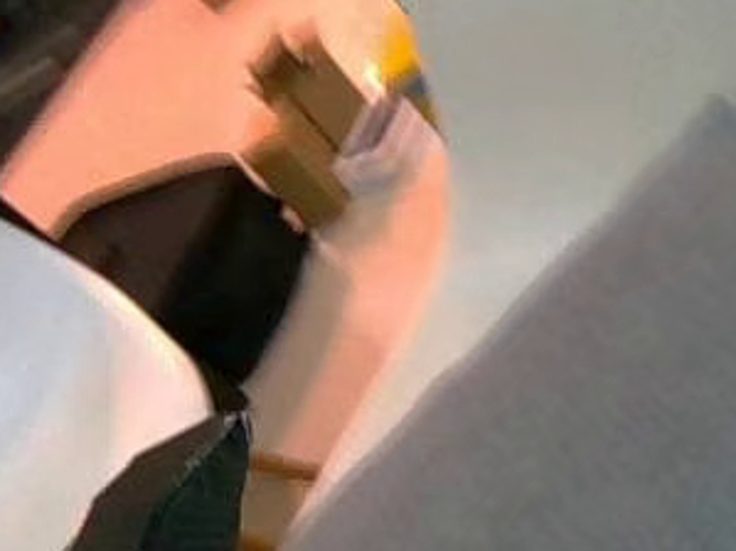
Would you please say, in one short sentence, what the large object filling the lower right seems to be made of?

It seems to be made of soft grey fabric.

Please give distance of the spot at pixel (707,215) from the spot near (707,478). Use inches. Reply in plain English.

That's roughly 5.6 in.

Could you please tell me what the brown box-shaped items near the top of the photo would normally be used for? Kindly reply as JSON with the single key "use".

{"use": "holding, storing or packing things"}

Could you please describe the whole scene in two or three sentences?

The view is tilted and quite blurry, with a pinkish-orange surface on the left holding brown box-shaped items, something pale and something bright yellow. A large black object sits nearby, with a smooth white shape and a dark green piece at the lower left. A big grey surface fills the lower right, with a plain pale grey area above it.

